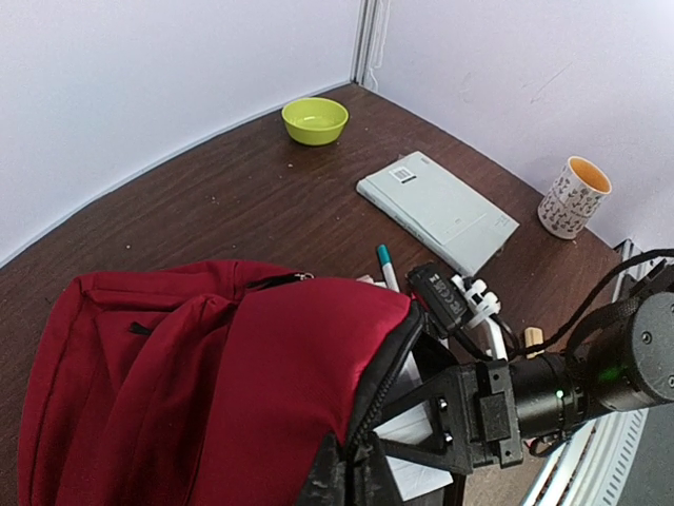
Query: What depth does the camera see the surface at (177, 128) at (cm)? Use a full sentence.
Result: The camera sees the surface at (177, 128) at a depth of 53.9 cm.
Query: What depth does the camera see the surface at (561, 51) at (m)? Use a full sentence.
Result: The surface at (561, 51) appears at a camera distance of 0.469 m.
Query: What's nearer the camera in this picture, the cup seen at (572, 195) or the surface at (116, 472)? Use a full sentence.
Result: Comparing the cup seen at (572, 195) and the surface at (116, 472), the smaller distance from the camera belongs to the surface at (116, 472).
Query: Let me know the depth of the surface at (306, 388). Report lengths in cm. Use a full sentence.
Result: The distance between the lens and the surface at (306, 388) is 11.3 cm.
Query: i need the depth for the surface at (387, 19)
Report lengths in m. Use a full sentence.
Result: Along the camera's viewing axis, the surface at (387, 19) is 0.676 m out.
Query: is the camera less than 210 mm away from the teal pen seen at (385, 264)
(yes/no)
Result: no
